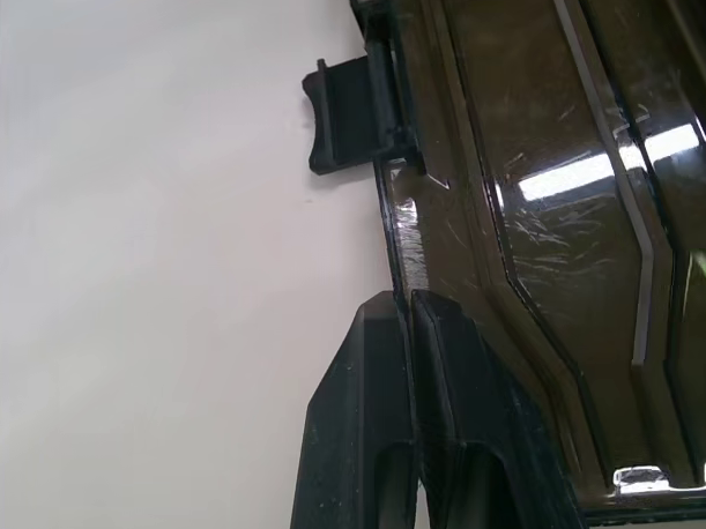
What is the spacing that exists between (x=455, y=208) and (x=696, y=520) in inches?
2.90

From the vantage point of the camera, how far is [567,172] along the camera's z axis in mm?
105

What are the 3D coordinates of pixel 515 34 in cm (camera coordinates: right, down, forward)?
(4.2, -5.9, 11.6)

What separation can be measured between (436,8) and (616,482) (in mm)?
119

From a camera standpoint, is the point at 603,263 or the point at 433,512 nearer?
the point at 433,512

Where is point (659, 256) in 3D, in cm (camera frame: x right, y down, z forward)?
(6.4, -0.2, 9.3)

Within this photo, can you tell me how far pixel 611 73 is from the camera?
0.11 m

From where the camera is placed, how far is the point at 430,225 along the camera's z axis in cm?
10.7

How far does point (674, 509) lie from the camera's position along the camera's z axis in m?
0.08

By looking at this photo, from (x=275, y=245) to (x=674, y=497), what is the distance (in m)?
0.10

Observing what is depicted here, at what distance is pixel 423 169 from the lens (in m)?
0.11

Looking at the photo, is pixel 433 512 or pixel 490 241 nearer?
pixel 433 512

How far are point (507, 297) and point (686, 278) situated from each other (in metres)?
0.04

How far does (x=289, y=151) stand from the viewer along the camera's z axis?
0.418 feet

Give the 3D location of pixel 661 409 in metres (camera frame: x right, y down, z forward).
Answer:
(0.057, 0.027, 0.083)

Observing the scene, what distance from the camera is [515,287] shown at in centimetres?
9.7

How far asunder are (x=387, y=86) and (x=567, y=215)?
0.06m

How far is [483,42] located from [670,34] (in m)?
0.04

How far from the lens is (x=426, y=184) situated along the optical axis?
111 mm

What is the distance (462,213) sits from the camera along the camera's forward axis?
10.6cm

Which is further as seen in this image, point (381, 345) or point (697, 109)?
point (697, 109)
